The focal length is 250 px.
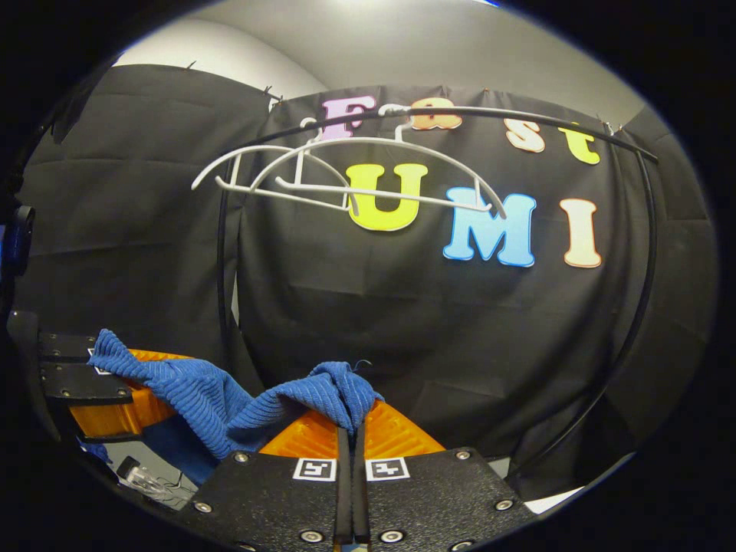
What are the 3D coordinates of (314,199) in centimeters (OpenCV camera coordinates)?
(-21.2, -35.3, 94.0)

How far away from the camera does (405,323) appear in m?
0.856

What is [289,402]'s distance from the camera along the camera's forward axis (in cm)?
11.1

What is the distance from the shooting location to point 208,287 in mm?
885

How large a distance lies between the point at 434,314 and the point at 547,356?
1.651ft

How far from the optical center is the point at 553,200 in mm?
700

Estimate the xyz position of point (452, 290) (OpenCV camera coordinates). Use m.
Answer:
(0.298, 0.058, 0.824)

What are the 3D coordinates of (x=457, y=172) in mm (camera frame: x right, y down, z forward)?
(348, -452, 825)

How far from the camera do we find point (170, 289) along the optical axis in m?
0.728

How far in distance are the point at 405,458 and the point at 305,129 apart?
1.620 feet

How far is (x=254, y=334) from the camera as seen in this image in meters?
0.956

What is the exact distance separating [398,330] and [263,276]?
59.7 centimetres

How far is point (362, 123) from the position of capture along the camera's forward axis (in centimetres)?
90.1

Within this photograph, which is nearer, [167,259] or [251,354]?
[167,259]

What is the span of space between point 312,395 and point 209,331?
102.3 centimetres

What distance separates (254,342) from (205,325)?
0.235 meters

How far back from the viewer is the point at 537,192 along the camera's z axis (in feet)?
2.377

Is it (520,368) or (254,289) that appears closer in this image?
(520,368)

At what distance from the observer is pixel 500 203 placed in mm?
356

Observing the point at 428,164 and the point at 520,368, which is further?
the point at 428,164

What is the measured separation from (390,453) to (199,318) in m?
1.054
